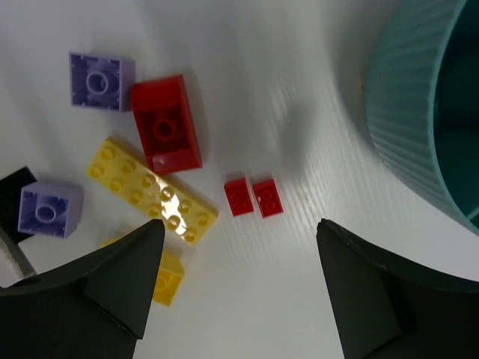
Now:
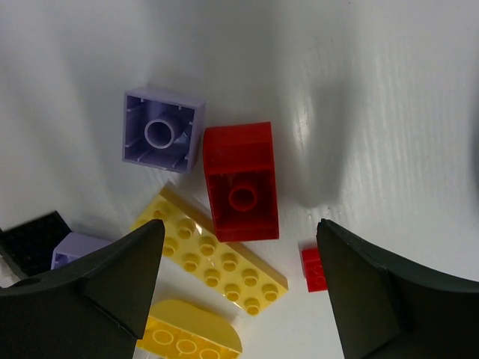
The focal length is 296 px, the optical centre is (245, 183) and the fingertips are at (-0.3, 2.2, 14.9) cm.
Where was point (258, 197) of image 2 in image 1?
[175, 128]
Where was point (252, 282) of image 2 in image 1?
[185, 210]
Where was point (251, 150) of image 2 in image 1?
[165, 91]
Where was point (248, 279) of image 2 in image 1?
[182, 208]
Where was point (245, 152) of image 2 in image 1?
[161, 92]
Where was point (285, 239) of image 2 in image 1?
[209, 171]
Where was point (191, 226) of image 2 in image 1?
[132, 165]
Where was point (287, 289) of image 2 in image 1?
[216, 216]
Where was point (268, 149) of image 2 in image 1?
[177, 90]
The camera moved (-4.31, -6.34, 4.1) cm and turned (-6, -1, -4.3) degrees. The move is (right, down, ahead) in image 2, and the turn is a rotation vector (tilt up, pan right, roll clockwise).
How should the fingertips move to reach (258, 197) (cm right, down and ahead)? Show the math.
In image 1: (175, 128)
Lens distortion: small
With the camera's turn undone = (175, 128) rotated by (6, 1, 4.3) degrees = (184, 90)
Shift in y = 90 - 197 = -107 px
Pixels from centre = 90 - 183 = -93 px
Depth = (focal length * move down - pixels from centre * move ahead) / shift = (296 * (-6.34) - (-93) * 4.1) / (-107) = (-1876.64 - (-381.3)) / (-107) = -1495.34 / (-107) = 14.0 cm
Right of the camera = (x - centre x) * depth / focal length = (258 - 245) * 14.0 / 296 = 0.6 cm
Down from the camera = (y - centre y) * depth / focal length = (197 - 183) * 14.0 / 296 = 0.7 cm
From the fingertips = (right, down, depth) - fingertips = (0.6, 0.7, 14.0) - (-0.3, 2.2, 14.9) = (0.9, -1.5, -0.9) cm
Would closing now pinch that exact spot? maybe
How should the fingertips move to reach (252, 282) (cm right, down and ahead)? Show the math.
In image 1: (185, 210)
Lens distortion: small
With the camera's turn undone = (185, 210) rotated by (6, 1, 4.3) degrees = (190, 175)
Shift in y = 175 - 282 = -107 px
Pixels from centre = 175 - 183 = -8 px
Depth = (focal length * move down - pixels from centre * move ahead) / shift = (296 * (-6.34) - (-8) * 4.1) / (-107) = (-1876.64 - (-32.8)) / (-107) = -1843.84 / (-107) = 17.2 cm
Right of the camera = (x - centre x) * depth / focal length = (252 - 245) * 17.2 / 296 = 0.4 cm
Down from the camera = (y - centre y) * depth / focal length = (282 - 183) * 17.2 / 296 = 5.8 cm
From the fingertips = (right, down, depth) - fingertips = (0.4, 5.8, 17.2) - (-0.3, 2.2, 14.9) = (0.7, 3.6, 2.3) cm
Would closing now pinch that exact spot? no
